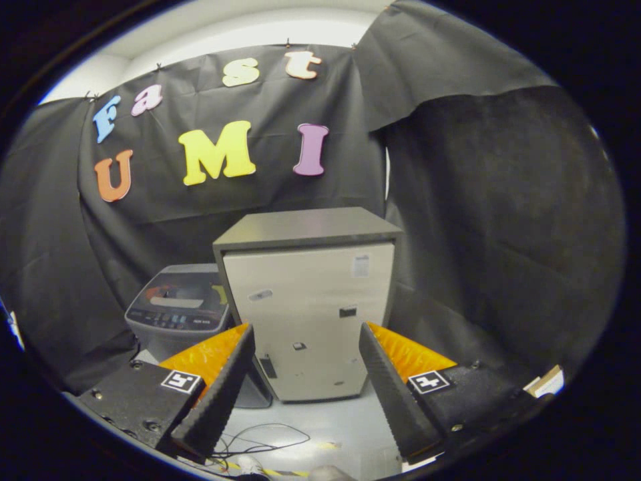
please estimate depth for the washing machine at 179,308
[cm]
40.8 cm from the camera.
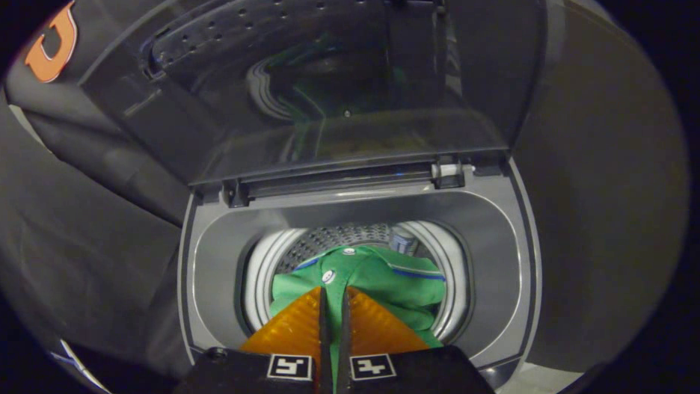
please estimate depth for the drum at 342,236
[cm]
25.8 cm from the camera.
